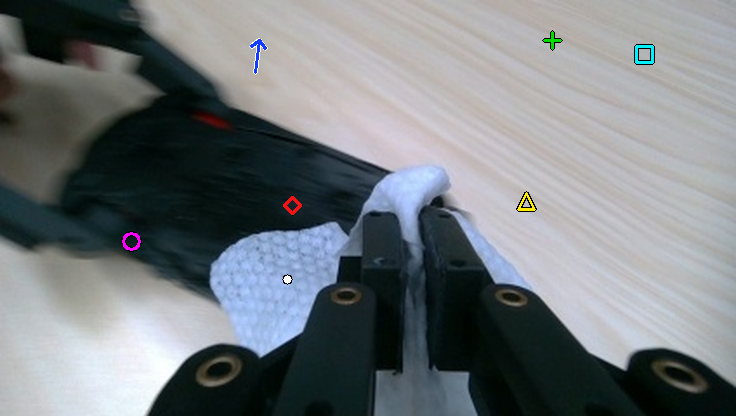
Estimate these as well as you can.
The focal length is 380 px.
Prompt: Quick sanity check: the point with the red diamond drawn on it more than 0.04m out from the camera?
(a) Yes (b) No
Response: (a)

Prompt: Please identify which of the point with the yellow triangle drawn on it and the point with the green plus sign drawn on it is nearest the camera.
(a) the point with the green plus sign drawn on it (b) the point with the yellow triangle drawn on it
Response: (b)

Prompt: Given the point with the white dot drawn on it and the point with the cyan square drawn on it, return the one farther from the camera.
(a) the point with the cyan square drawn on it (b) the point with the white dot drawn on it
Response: (a)

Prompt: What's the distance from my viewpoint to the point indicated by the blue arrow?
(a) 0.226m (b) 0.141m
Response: (a)

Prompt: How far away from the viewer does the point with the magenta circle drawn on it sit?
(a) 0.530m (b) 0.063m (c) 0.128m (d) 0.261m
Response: (c)

